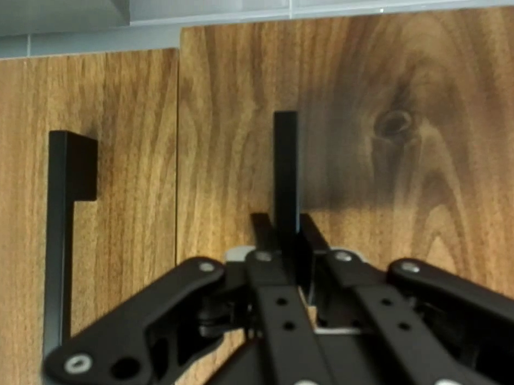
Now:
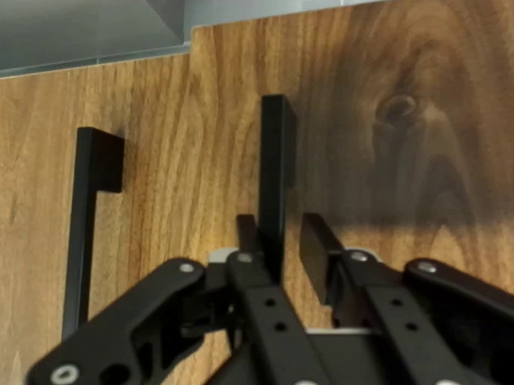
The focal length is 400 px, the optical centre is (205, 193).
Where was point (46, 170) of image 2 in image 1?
[5, 174]
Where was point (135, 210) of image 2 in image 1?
[114, 220]
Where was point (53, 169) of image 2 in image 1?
[13, 173]
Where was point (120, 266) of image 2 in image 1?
[99, 280]
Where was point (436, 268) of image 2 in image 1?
on the gripper
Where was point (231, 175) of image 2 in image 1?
[225, 185]
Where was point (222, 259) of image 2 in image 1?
on the gripper
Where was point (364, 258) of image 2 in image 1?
on the gripper
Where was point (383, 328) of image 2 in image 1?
on the gripper
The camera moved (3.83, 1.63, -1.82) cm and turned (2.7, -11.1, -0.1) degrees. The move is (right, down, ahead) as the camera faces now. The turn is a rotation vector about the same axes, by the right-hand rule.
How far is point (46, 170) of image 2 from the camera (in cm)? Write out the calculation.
In image 1: (5, 174)
Lens distortion: small
With the camera's turn undone = (5, 174) rotated by (-2.7, 11.1, 0.1) degrees = (95, 193)
Shift in x = 95 - 46 = 49 px
Pixels from centre = 95 - 205 = -110 px
Depth = (focal length * move right - pixels from centre * move ahead) / shift = (400 * 3.83 - (-110) * (-1.82)) / 49 = (1532 - 200.2) / 49 = 1331.8 / 49 = 27.2 cm
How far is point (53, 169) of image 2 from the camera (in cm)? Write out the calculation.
In image 1: (13, 173)
Lens distortion: small
With the camera's turn undone = (13, 173) rotated by (-2.7, 11.1, 0.1) degrees = (101, 192)
Shift in x = 101 - 53 = 48 px
Pixels from centre = 101 - 205 = -104 px
Depth = (focal length * move right - pixels from centre * move ahead) / shift = (400 * 3.83 - (-104) * (-1.82)) / 48 = (1532 - 189.28) / 48 = 1342.72 / 48 = 28.0 cm
